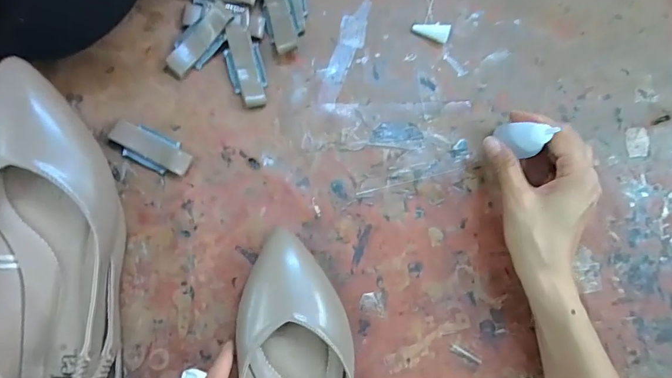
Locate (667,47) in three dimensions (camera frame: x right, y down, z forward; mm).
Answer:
(322, -137, 418)

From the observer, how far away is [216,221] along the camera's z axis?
32.9 cm

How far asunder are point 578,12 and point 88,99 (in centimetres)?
44.9

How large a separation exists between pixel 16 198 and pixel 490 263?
36.2 centimetres

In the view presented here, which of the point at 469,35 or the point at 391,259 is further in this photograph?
the point at 469,35

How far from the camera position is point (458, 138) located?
1.211ft

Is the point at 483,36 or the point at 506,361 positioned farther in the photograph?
the point at 483,36

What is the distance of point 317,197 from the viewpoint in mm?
342

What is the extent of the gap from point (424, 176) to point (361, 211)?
0.064m

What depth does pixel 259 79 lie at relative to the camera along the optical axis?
34.6cm

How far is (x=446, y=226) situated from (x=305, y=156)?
13.5cm

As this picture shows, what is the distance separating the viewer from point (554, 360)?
0.311m

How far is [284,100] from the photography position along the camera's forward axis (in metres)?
0.351

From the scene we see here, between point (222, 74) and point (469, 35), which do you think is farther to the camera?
point (469, 35)

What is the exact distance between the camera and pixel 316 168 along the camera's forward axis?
34.6 cm

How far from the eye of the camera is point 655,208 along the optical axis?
1.268 feet

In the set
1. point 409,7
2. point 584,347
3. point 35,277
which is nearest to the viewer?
point 35,277

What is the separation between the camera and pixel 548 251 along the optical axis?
304 millimetres

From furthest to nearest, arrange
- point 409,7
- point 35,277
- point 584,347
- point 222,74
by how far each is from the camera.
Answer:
point 409,7, point 222,74, point 584,347, point 35,277

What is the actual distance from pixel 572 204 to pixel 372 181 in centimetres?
14.9

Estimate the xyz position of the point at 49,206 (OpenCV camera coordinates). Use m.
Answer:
(-0.194, 0.012, 0.270)

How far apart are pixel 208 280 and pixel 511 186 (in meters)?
0.248

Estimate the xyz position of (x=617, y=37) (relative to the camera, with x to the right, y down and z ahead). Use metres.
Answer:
(0.269, -0.145, 0.410)
